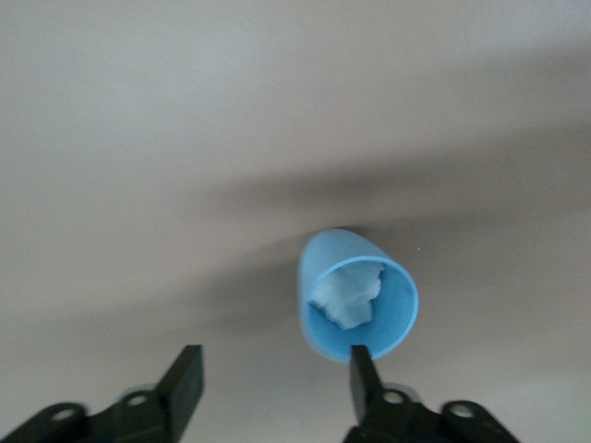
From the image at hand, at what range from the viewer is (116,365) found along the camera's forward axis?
354 mm

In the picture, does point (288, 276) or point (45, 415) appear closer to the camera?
point (45, 415)

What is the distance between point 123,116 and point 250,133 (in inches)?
4.09

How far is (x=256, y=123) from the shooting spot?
0.994ft

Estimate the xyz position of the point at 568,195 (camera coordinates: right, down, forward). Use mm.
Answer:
(268, -30, 352)

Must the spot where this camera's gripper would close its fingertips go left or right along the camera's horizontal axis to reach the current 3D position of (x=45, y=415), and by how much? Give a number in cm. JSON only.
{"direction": "left", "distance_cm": 6.2}

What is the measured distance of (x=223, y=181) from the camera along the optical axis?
31.4cm

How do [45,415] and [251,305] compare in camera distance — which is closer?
[45,415]

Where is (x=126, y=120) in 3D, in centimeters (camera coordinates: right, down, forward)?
(-14.1, -8.6, 29.2)

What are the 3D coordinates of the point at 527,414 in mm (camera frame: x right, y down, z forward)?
(278, 230, 430)

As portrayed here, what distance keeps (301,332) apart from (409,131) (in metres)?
0.22

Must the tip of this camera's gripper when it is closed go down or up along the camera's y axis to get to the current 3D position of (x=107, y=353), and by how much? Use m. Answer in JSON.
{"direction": "down", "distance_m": 0.063}

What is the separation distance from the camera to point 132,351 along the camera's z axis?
0.35 m

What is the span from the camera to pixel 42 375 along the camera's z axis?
348 millimetres

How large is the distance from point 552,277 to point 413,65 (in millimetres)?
269

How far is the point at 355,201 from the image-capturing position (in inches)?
13.03

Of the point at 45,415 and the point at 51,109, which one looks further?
the point at 51,109

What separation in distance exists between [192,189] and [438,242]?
0.24 m

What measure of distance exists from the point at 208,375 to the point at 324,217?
20.3cm

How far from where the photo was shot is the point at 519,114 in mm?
324

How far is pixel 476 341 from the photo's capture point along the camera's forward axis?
0.39m

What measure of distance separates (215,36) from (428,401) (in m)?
0.43

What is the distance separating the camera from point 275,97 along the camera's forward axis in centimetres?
29.9

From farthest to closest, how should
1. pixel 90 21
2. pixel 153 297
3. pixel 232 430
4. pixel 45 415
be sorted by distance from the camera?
pixel 232 430, pixel 153 297, pixel 90 21, pixel 45 415

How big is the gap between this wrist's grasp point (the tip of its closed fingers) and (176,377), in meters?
0.05

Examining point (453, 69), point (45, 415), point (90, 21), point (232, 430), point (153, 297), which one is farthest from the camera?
point (232, 430)

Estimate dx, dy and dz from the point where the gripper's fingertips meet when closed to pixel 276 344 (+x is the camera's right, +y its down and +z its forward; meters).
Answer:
(-0.012, 0.060, 0.202)
